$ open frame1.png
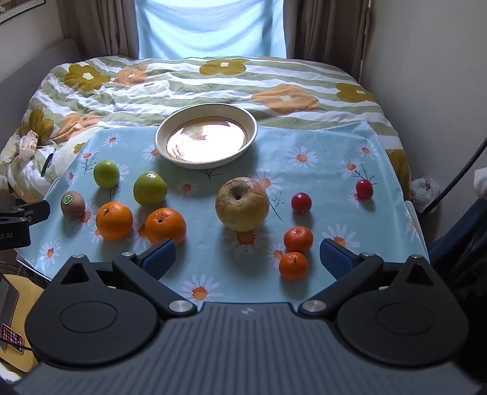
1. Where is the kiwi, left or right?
Left
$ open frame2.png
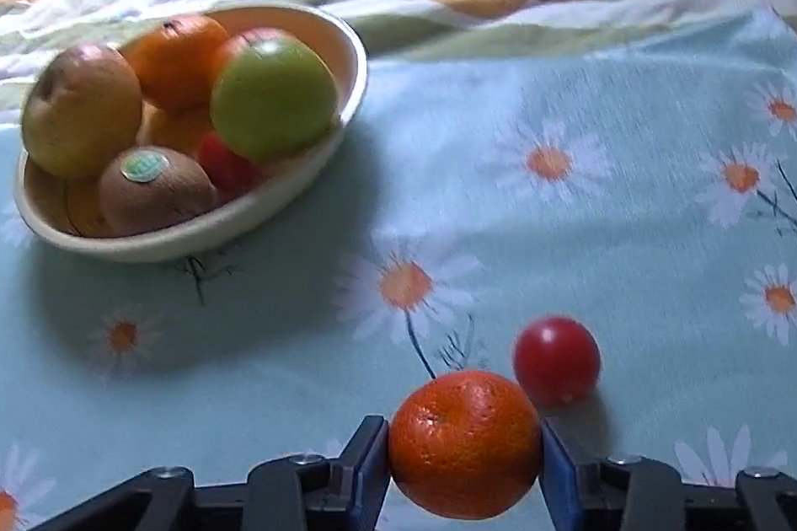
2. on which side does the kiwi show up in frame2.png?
Left
